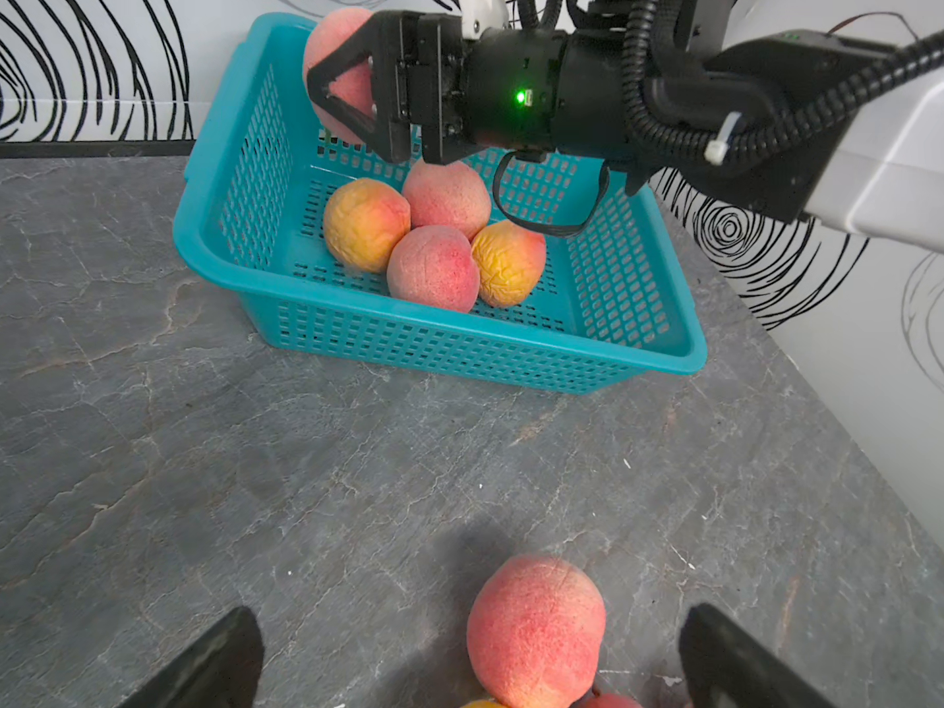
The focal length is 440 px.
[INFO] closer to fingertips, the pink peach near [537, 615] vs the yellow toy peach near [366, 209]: The pink peach.
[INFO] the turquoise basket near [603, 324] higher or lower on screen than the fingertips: Higher.
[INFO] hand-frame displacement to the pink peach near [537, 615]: 1 in right, 5 in down, 4 in forward.
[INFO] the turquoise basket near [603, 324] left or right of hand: Right.
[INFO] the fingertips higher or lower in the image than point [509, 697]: Higher.
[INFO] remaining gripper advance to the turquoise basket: 13 in.
